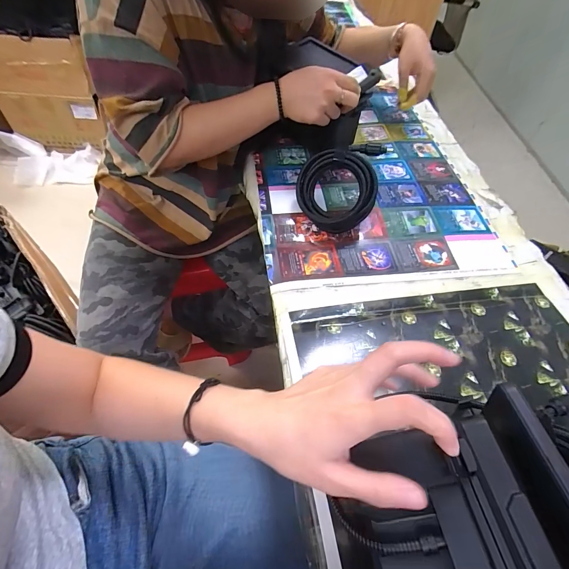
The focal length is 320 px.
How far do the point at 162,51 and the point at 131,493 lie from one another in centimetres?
55.1

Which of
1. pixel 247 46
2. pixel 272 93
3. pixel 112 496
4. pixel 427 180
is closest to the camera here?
pixel 112 496

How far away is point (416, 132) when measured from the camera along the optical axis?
0.67m

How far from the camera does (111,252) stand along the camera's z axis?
22.44 inches

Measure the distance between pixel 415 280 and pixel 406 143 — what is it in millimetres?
334

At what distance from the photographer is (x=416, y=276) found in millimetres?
464

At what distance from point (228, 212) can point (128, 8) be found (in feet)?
1.15

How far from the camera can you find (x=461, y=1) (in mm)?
1757

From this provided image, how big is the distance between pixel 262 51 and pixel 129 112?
274 mm

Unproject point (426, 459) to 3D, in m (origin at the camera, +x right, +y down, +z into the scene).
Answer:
(0.102, 0.126, 0.229)

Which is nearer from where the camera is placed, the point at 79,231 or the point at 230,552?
the point at 230,552

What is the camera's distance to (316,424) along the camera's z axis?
8.64 inches

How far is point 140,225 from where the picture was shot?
597mm

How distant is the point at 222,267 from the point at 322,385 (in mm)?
505

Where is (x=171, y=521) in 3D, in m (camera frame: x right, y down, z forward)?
(-0.132, 0.276, 0.373)

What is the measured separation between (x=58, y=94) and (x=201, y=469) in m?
1.65

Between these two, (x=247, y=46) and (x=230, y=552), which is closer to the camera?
(x=230, y=552)

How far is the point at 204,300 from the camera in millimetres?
751

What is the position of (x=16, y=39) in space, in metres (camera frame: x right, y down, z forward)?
(-1.027, -0.939, 1.225)

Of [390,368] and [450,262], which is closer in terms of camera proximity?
[390,368]

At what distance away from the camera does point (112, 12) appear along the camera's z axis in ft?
1.28

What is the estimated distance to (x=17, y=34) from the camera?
1.22 meters

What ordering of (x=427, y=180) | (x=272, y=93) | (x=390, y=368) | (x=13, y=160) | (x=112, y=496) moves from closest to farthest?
(x=390, y=368) < (x=112, y=496) < (x=272, y=93) < (x=427, y=180) < (x=13, y=160)
